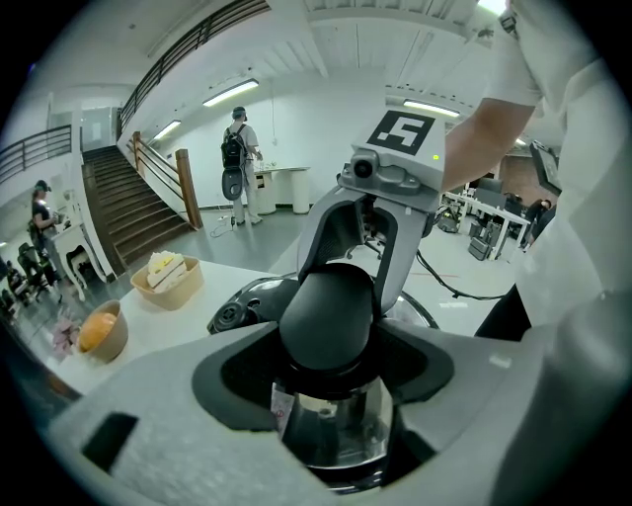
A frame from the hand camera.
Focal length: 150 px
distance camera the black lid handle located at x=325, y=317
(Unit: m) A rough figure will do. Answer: Somewhere near 0.11 m.
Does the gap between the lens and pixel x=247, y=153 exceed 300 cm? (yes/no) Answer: no
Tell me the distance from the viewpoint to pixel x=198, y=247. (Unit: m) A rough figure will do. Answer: Somewhere near 1.52 m.
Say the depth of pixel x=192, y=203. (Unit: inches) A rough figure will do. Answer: Roughly 74 in.
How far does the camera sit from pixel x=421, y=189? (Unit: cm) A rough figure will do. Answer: Somewhere near 13 cm.
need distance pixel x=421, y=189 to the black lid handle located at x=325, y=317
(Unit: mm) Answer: Around 152 mm, point to point.
